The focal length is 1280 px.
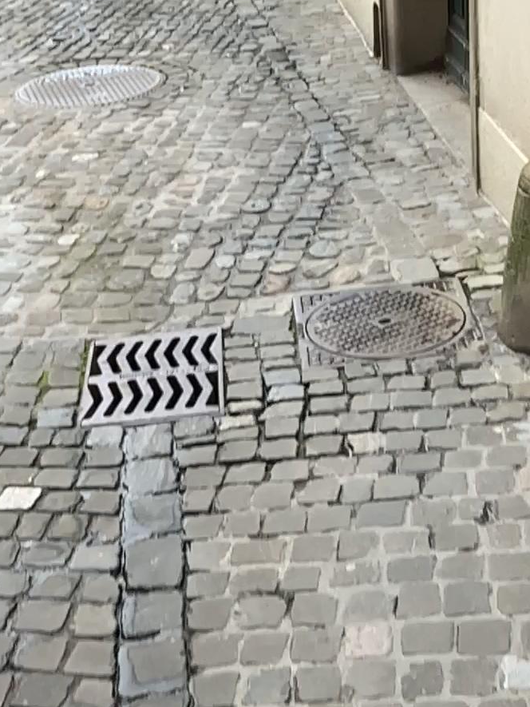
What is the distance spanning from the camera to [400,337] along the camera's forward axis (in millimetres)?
3538

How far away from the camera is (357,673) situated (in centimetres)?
228

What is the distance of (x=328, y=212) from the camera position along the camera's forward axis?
14.5ft

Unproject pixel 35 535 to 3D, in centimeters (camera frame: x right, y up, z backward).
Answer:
(-50, -39, -282)

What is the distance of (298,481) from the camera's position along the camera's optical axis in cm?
291

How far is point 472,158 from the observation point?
4.75 metres

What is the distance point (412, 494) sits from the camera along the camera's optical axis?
280 centimetres

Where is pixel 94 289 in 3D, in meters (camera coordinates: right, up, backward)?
(-0.53, 0.20, -4.01)

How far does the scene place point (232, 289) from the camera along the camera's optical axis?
3941 millimetres

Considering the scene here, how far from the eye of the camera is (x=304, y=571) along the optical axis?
258 centimetres

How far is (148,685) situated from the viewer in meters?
2.34
